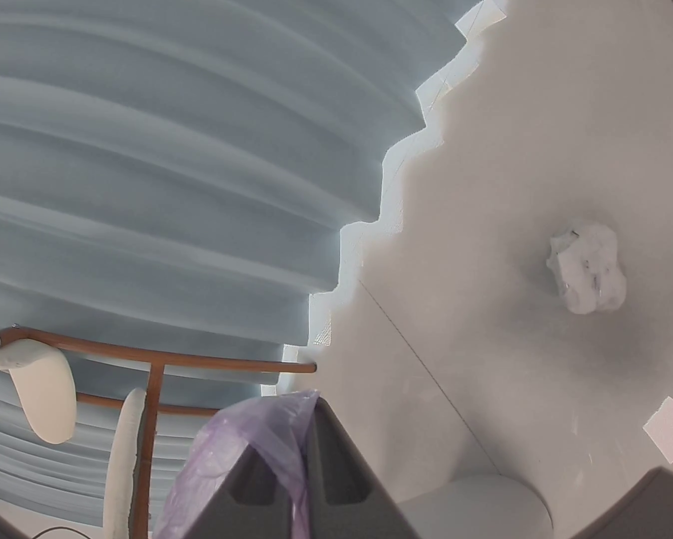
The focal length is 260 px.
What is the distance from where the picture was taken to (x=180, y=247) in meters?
0.41

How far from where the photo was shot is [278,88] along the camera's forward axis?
1.350 feet

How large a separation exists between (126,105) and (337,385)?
665 mm

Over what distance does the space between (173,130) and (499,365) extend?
57.0 cm

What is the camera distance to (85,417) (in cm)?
52.5

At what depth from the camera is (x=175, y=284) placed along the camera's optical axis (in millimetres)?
491

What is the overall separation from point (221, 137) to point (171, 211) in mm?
168

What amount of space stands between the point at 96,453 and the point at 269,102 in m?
1.40

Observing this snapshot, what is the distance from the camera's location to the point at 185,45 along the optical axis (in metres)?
0.31

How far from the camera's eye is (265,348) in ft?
2.38

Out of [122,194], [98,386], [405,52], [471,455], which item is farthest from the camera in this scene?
[98,386]

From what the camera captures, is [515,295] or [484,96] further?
[484,96]

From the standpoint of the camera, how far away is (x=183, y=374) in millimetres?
577

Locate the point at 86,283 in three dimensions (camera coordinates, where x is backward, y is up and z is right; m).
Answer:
(-0.376, -0.029, -0.499)

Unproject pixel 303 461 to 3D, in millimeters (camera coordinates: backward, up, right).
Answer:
(-64, -55, -8)

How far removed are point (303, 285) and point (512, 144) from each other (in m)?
0.48

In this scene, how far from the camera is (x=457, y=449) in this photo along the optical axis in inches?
12.37

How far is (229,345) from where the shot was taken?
2.181ft

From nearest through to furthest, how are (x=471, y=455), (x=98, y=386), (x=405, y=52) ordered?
(x=471, y=455), (x=405, y=52), (x=98, y=386)

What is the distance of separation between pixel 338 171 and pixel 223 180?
0.748 ft

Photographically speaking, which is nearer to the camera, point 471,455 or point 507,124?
point 471,455

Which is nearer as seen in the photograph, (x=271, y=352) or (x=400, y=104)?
(x=400, y=104)

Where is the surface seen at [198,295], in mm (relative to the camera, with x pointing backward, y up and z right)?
(-517, -58, -301)
